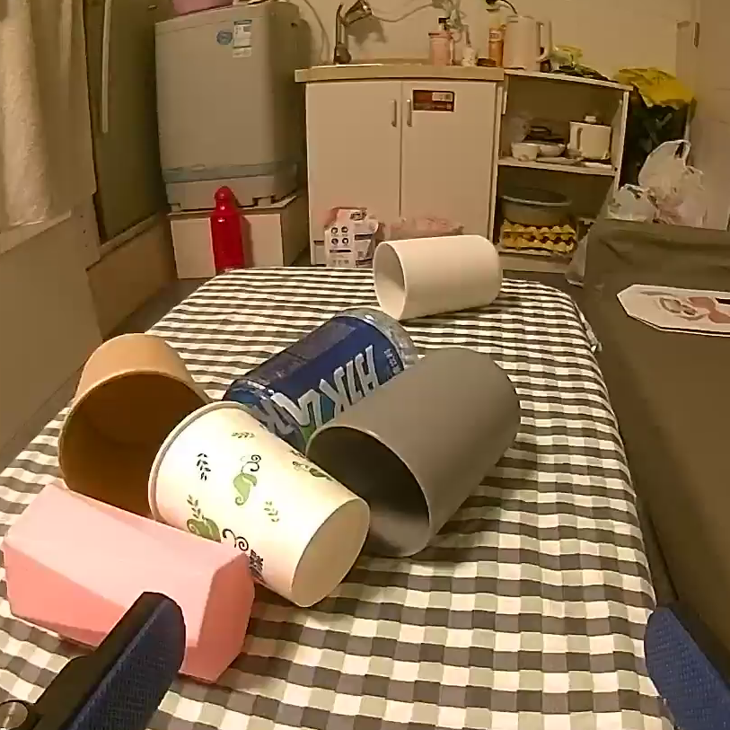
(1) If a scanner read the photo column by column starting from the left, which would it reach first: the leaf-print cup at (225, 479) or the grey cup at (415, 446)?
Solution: The leaf-print cup
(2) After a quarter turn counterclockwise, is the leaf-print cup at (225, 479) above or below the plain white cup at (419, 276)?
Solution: Below
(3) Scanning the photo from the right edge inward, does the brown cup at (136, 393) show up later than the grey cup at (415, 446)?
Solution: Yes
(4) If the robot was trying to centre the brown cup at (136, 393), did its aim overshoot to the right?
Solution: Yes
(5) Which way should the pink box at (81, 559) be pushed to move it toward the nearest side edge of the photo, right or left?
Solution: Left
